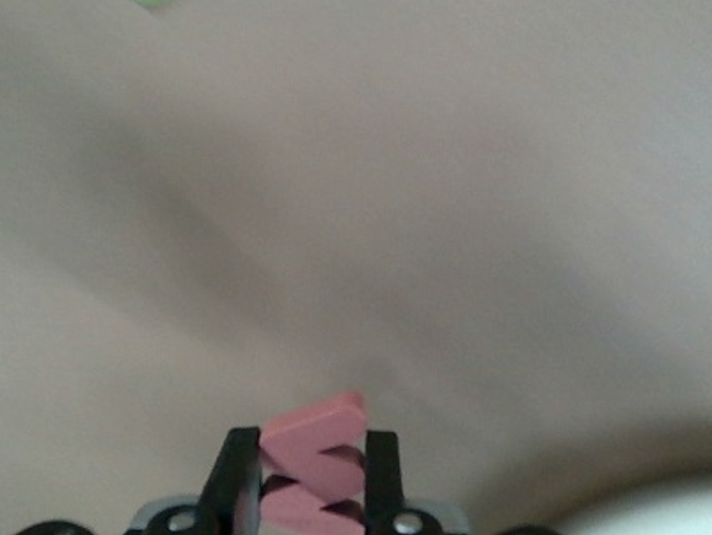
what's the real distance the surface at (356, 20) to the surface at (276, 388) -> 11.5 centimeters.
depth from camera for the surface at (219, 336) -> 21.4 centimeters.
Can you tell how far the surface at (656, 217) is from the camera? -> 19.6 centimeters.
I'm trying to figure out if the surface at (244, 167) or the surface at (375, 409) is closer to the camera. Which? -> The surface at (244, 167).
What's the range from the camera to the surface at (645, 416)? -> 22.2 centimeters.
Compute the depth difference, the surface at (276, 388) minus the surface at (356, 20). -> 4.5 centimeters.
